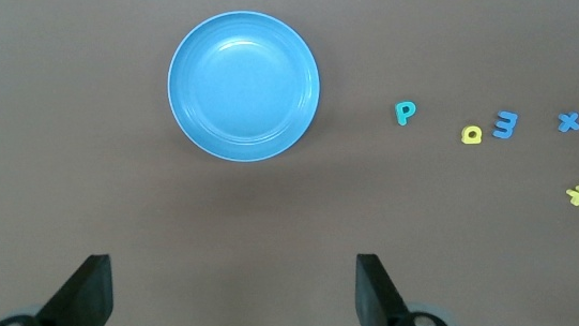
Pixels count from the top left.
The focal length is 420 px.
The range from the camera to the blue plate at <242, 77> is 56 cm.
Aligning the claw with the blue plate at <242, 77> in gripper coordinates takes 2 cm to the left and 7 cm up.
